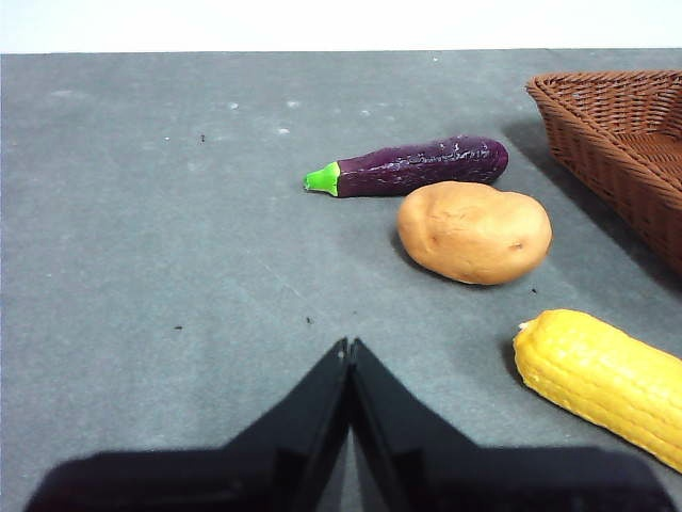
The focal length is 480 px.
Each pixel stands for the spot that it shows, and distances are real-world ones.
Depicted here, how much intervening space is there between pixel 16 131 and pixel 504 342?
1.539 ft

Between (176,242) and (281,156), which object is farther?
(281,156)

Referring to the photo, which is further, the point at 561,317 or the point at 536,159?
the point at 536,159

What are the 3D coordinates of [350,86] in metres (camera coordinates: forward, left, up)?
(0.596, -0.001, 0.209)

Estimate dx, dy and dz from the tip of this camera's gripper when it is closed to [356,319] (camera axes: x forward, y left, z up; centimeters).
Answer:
(15.3, -0.4, -1.0)

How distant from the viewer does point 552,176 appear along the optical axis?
441 mm

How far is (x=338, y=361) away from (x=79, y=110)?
0.51m

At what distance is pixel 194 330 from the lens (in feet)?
0.90

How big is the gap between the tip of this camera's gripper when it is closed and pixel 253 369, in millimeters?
135

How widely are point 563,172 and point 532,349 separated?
0.876ft

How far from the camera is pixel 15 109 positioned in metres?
0.49

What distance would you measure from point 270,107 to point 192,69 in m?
0.16

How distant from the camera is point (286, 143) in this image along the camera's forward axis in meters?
0.47

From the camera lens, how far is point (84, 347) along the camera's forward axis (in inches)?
10.22

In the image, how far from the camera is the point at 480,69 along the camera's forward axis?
0.67 m

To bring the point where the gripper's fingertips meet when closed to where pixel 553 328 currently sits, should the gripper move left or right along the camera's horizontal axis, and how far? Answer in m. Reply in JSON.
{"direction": "right", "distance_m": 0.099}

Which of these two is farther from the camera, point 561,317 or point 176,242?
point 176,242

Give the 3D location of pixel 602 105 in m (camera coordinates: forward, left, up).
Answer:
(0.480, -0.250, 0.150)

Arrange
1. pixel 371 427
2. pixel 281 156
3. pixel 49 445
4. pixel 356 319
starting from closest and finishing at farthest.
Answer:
pixel 371 427, pixel 49 445, pixel 356 319, pixel 281 156

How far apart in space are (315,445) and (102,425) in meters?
0.19

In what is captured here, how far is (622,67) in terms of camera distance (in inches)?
27.96

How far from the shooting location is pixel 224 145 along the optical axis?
455 millimetres

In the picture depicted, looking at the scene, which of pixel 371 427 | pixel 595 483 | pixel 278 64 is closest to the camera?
pixel 595 483

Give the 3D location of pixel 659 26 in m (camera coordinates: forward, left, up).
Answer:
(0.792, -0.508, 0.379)

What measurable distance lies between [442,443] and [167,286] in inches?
10.06

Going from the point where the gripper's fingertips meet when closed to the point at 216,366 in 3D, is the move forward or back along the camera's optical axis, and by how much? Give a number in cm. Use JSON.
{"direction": "forward", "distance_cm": 12.1}

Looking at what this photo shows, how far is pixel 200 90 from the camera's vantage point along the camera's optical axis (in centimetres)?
56.1
